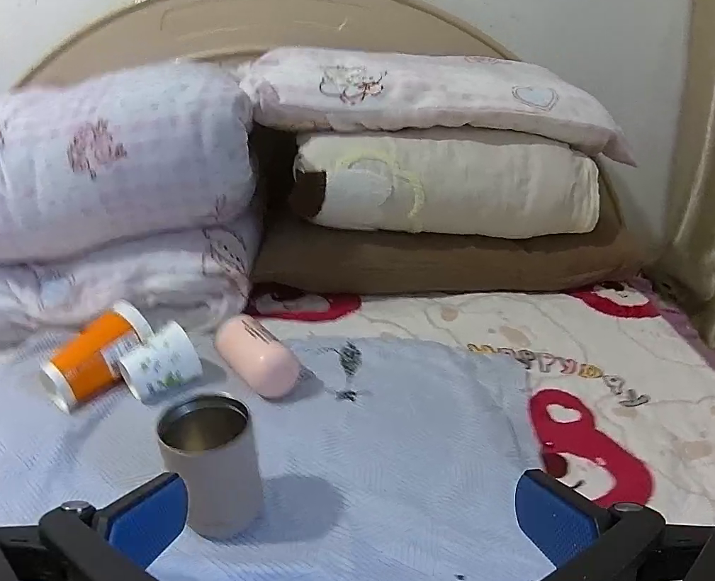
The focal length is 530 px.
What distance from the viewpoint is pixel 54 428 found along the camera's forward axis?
0.486m

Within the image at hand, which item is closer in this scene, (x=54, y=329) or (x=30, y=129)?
(x=30, y=129)

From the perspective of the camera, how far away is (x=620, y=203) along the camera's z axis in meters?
1.275

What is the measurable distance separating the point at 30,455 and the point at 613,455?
0.623 meters

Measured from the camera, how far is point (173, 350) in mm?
551

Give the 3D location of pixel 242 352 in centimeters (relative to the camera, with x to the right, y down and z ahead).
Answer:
(-12.5, 6.6, 56.2)

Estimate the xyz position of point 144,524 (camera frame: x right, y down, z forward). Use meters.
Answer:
(-0.046, 0.049, 0.099)

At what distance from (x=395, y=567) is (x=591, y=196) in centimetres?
63.6

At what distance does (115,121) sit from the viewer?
590mm

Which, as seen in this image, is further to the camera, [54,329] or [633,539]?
[54,329]

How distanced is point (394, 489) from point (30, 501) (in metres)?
0.342

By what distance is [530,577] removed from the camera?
1.143 feet

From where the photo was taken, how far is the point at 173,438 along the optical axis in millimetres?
371

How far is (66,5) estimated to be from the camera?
3.269 feet

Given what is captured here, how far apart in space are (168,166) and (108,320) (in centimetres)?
19.9

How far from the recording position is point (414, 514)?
0.414 m

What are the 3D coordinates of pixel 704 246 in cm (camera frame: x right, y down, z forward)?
(84.5, -13.3, 108.9)

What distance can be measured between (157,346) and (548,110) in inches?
25.09

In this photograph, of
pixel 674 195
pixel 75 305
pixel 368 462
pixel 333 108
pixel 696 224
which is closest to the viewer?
pixel 368 462

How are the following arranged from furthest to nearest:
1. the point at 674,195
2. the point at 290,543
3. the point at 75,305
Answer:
the point at 674,195 > the point at 75,305 > the point at 290,543

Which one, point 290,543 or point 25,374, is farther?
point 25,374

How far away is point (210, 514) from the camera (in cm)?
36.4

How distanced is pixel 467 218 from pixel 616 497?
1.498 feet
